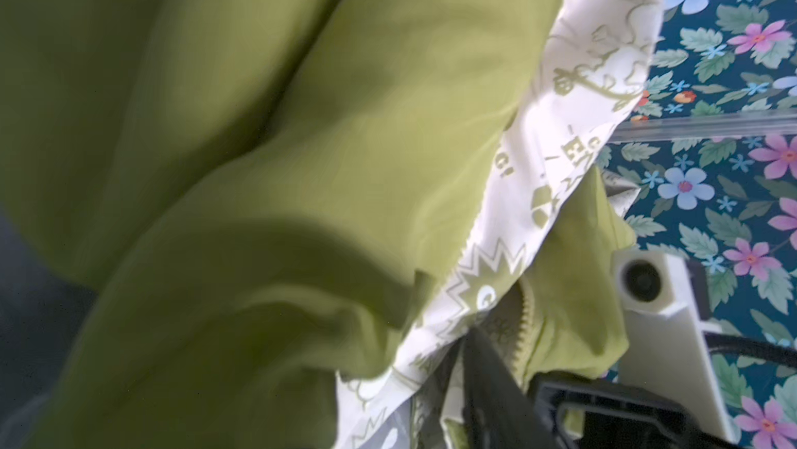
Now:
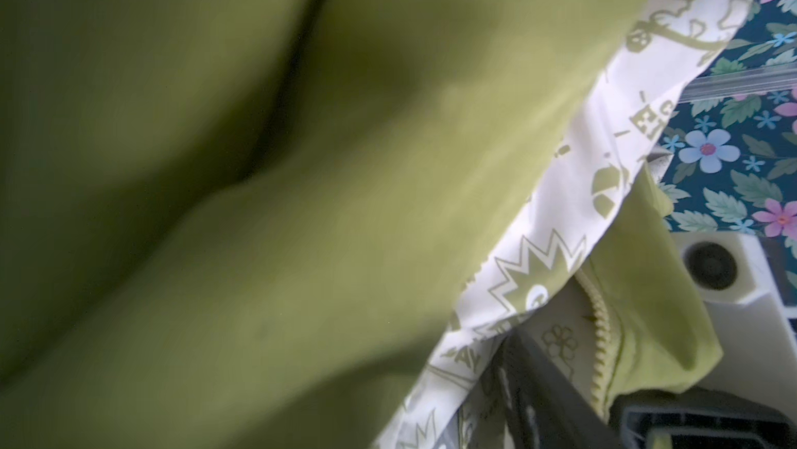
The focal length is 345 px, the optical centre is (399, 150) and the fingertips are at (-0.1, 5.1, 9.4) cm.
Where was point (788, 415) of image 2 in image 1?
[691, 410]
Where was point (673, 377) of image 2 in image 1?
[584, 361]
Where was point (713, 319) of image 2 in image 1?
[628, 320]
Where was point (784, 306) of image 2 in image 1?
[699, 320]
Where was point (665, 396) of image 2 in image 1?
[581, 379]
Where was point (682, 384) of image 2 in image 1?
[593, 369]
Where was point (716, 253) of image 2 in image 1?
[648, 271]
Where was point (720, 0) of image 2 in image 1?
[626, 62]
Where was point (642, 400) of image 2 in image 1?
[558, 379]
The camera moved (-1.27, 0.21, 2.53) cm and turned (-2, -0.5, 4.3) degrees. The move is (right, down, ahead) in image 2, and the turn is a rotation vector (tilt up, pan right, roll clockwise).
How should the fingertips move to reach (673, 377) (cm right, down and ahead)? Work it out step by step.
Same point in image 1: (584, 361)
Lens distortion: small
Without the rotation = (584, 361) rotated by (2, 0.5, -4.3) degrees = (599, 332)
Shift in x = 599 - 673 = -74 px
Pixels from centre = 599 - 399 = 200 px
Depth = (focal length * move right - pixels from centre * move ahead) / shift = (345 * (-1.27) - 200 * 2.53) / (-74) = (-438.15 - 506) / (-74) = -944.15 / (-74) = 12.8 cm
Right of the camera ≈ 10.3 cm
Down from the camera ≈ 7.9 cm
Offset = (right, down, depth) - fingertips = (10.3, 7.9, 12.8) - (-0.1, 5.1, 9.4) = (10.4, 2.8, 3.4) cm
Between the fingers? no
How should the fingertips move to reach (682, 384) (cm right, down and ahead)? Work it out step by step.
Same point in image 1: (593, 369)
Lens distortion: small
Without the rotation = (593, 369) rotated by (2, 0.5, -4.3) degrees = (608, 339)
Shift in x = 608 - 682 = -74 px
Pixels from centre = 608 - 399 = 209 px
Depth = (focal length * move right - pixels from centre * move ahead) / shift = (345 * (-1.27) - 209 * 2.53) / (-74) = (-438.15 - 528.77) / (-74) = -966.92 / (-74) = 13.1 cm
Right of the camera ≈ 10.8 cm
Down from the camera ≈ 8.4 cm
Offset = (right, down, depth) - fingertips = (10.8, 8.4, 13.1) - (-0.1, 5.1, 9.4) = (10.9, 3.3, 3.7) cm
Between the fingers? no
